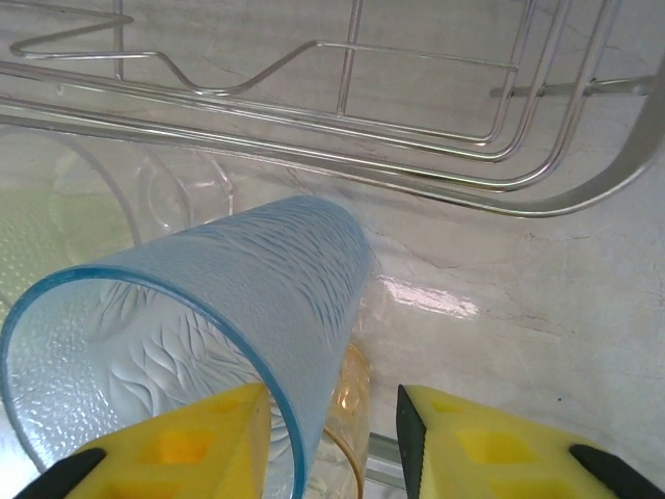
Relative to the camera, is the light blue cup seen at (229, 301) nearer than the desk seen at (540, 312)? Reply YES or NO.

YES.

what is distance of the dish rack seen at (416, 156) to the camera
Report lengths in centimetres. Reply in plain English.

In camera coordinates, the dish rack seen at (416, 156) has a depth of 19.4 cm.

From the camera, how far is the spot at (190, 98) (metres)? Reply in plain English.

The distance between the lens and the spot at (190, 98) is 0.214 m.

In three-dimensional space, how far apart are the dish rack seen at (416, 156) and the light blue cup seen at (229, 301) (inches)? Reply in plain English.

As the crow flies, the dish rack seen at (416, 156) to the light blue cup seen at (229, 301) is 5.4 in.

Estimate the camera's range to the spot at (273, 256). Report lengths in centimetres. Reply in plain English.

The camera is separated from the spot at (273, 256) by 11.6 cm.

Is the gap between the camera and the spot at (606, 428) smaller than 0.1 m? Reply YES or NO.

NO.

